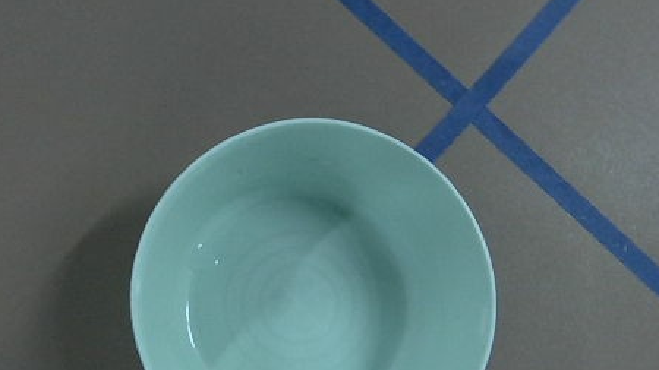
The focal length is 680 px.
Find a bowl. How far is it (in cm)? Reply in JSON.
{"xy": [312, 288], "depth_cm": 26.1}
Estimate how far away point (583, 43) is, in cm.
29.1
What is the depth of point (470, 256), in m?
0.23
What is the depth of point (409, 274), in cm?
26.0
